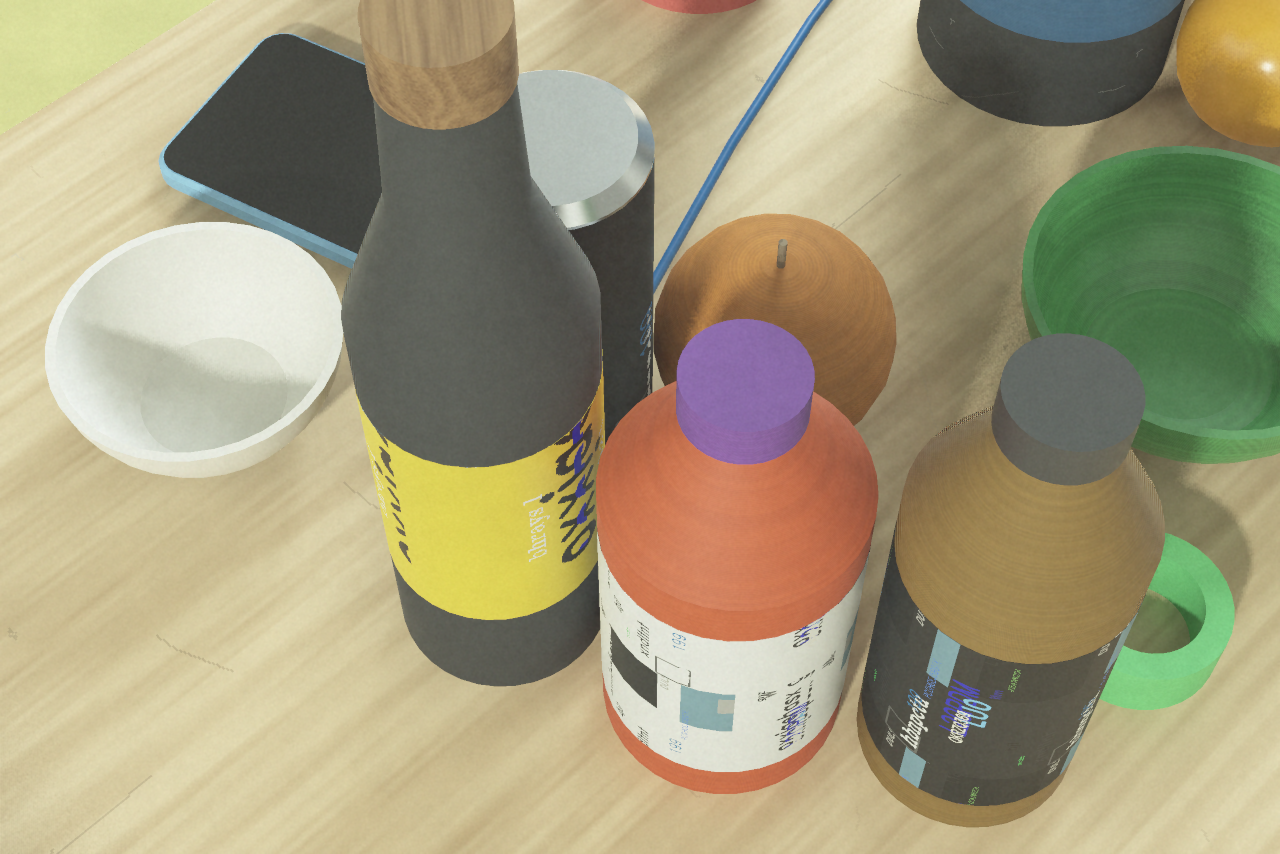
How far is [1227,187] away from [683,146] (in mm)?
177

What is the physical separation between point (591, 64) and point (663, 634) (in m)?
0.281

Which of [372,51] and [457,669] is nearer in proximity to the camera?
[372,51]

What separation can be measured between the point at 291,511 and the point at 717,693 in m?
0.164

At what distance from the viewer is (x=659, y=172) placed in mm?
656

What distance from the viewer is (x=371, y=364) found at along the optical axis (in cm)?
43.9

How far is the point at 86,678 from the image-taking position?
55.2cm

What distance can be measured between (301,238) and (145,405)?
0.076 metres

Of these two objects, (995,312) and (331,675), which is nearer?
(331,675)

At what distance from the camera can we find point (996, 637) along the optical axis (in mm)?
440

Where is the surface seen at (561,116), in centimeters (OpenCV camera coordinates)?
(-2.0, -7.8, 49.0)

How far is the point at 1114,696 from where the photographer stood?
54.4cm

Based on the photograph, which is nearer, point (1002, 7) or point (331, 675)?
point (331, 675)

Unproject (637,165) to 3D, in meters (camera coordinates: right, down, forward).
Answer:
(-0.001, -0.064, 0.483)

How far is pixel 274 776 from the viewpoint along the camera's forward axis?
536mm

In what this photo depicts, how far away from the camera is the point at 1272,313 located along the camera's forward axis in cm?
61.1

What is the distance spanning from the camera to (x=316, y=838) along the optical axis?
20.71 inches
